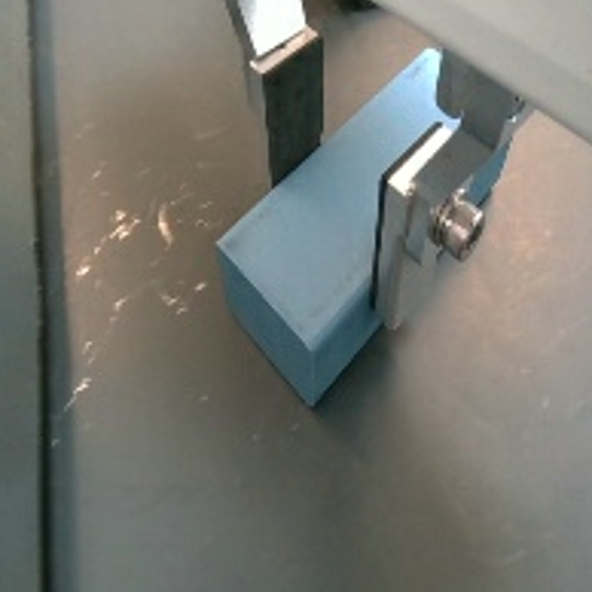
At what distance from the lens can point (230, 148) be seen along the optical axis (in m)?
0.192

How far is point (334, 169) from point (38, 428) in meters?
0.105

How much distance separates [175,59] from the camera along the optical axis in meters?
0.216

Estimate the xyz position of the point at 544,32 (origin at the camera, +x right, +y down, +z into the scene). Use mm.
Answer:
(34, -27, 64)

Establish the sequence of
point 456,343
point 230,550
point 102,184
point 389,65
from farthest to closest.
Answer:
1. point 389,65
2. point 102,184
3. point 456,343
4. point 230,550

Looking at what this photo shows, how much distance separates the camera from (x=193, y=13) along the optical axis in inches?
9.09

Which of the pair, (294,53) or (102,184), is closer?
(294,53)

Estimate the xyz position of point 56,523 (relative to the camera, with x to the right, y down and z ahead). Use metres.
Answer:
(-0.065, 0.046, 0.130)

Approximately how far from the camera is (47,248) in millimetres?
171

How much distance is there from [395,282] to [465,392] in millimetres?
40

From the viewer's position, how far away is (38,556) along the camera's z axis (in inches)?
4.62

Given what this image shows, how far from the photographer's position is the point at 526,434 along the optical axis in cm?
13.7

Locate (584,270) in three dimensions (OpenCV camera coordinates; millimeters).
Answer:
(102, -7, 163)

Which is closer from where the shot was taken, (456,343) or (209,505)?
(209,505)

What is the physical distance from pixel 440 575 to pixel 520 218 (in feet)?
0.340

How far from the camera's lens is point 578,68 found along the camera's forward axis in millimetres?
62

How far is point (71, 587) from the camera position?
0.122 metres

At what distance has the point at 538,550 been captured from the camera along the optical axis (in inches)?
4.82

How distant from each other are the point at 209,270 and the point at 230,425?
0.045 metres

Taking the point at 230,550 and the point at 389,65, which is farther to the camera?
the point at 389,65

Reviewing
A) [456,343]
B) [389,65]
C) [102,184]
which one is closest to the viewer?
[456,343]

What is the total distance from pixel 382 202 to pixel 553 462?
0.077 m

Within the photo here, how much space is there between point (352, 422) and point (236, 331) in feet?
0.143
